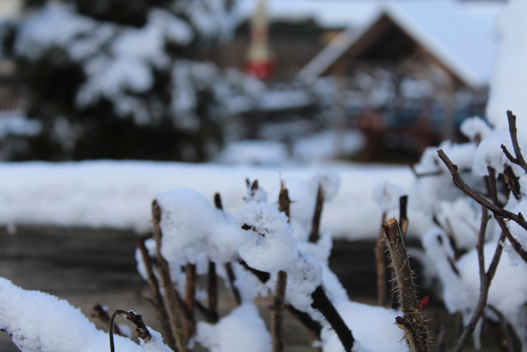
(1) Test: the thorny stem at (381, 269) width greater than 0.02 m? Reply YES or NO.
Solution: NO
